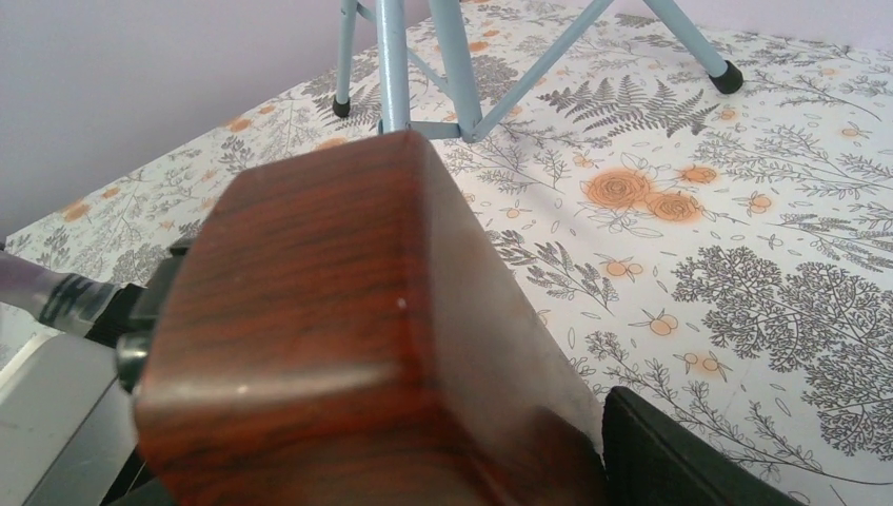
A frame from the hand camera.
From the camera's view, which side of the thin metal rod at <503, 105> faces away from the brown wooden metronome at <358, 378>, right or left, so a sideways reach there won't hit the brown wooden metronome at <358, 378>?

right

Turned a quarter turn clockwise, would the brown wooden metronome at <358, 378> sit above the thin metal rod at <503, 105> in the picture?

yes

In pixel coordinates where y counts downward from the top row, which of the thin metal rod at <503, 105> or the brown wooden metronome at <358, 378> has the larger y value?

the brown wooden metronome

If the thin metal rod at <503, 105> and the brown wooden metronome at <358, 378> were slid sideways until both sat on one line of sight from the camera, which would block the view of the other, the thin metal rod at <503, 105> or the brown wooden metronome at <358, 378>?

the brown wooden metronome

